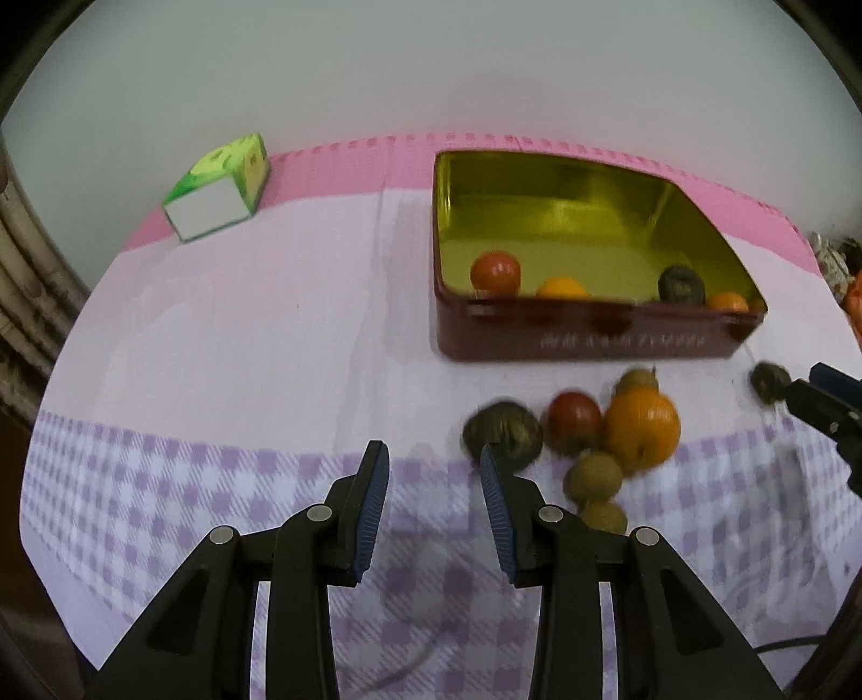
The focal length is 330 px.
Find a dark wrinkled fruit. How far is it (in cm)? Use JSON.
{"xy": [507, 424], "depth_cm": 13.9}
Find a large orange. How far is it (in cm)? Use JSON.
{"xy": [641, 421], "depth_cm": 12.2}
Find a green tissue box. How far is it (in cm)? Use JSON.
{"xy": [220, 193], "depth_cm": 24.7}
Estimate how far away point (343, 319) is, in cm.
20.2
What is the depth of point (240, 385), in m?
0.179
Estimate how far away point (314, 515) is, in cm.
7.3
